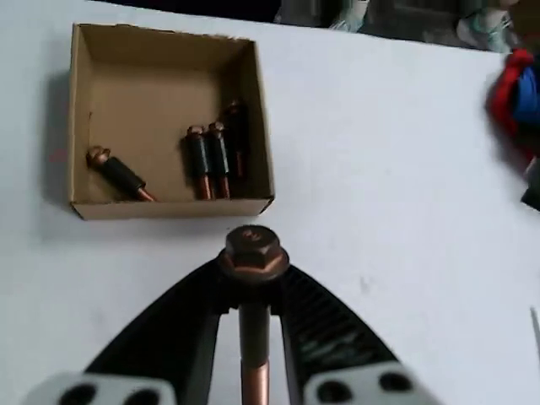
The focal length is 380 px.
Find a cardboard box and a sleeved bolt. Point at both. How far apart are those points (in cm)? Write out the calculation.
Cardboard box: at (257, 110), depth ≈ 33.6 cm
Sleeved bolt: at (117, 172), depth ≈ 31.1 cm
Gap across the image ≈ 12.7 cm
Depth gap = 33.6 - 31.1 = 2.5 cm
Total distance = √(gap across the image² + depth gap²) = √(12.7² + 2.5²) = 12.9 cm
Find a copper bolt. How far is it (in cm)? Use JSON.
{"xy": [252, 253], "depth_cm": 11.8}
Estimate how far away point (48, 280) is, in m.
0.292
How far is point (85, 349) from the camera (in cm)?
28.4
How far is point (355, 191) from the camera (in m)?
0.382
